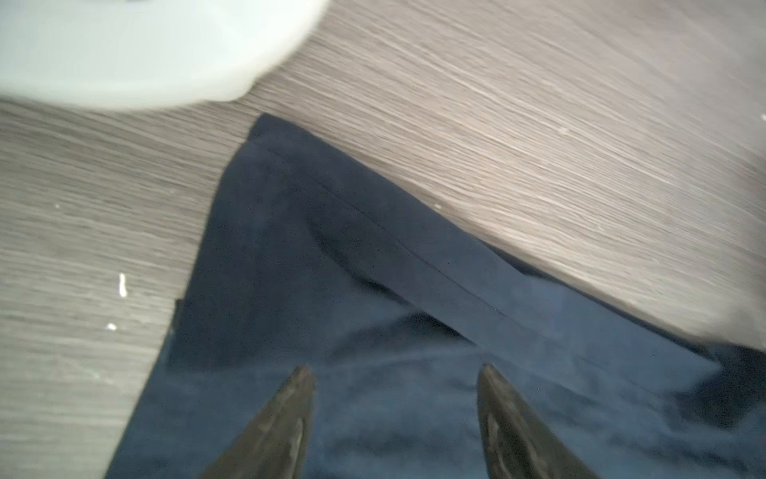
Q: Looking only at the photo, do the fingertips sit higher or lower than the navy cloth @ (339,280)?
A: In the photo, the fingertips appear lower than the navy cloth @ (339,280).
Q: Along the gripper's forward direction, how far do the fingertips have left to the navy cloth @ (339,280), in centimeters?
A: Still 5.8 cm.
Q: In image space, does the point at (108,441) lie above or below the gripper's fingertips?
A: In the picture, the point at (108,441) is below the gripper's fingertips.
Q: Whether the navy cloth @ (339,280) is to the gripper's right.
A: No
